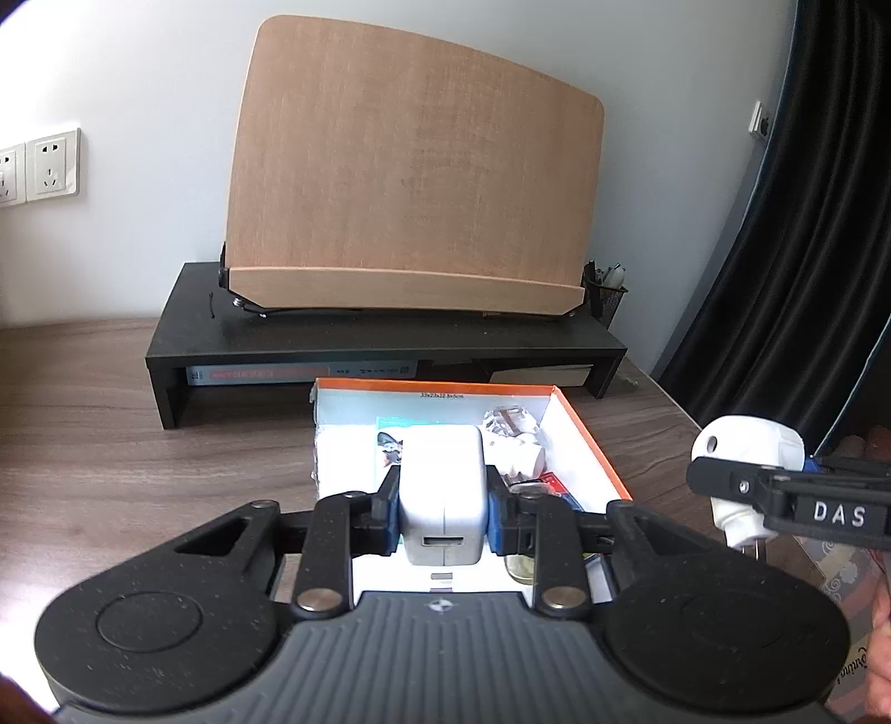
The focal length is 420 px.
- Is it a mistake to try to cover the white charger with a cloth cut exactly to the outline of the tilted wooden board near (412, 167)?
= no
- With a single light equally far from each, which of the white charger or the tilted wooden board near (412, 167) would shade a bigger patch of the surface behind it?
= the tilted wooden board
